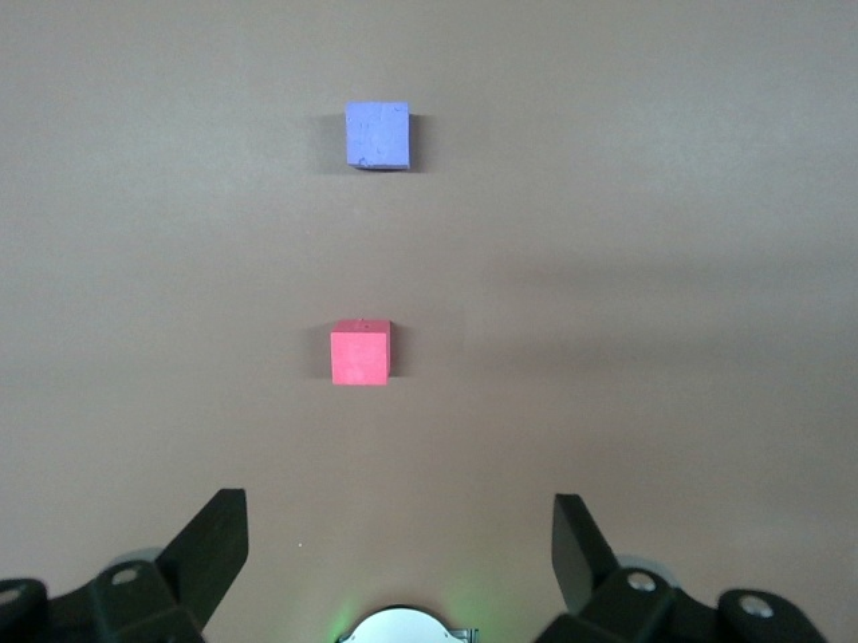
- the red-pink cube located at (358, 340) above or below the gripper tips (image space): above
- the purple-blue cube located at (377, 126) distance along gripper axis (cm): 36.5
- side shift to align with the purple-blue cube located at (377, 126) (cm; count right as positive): -4.5
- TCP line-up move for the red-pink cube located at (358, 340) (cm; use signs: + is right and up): [-7.0, 1.3]
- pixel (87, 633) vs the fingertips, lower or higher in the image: lower
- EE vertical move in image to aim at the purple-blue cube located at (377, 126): up
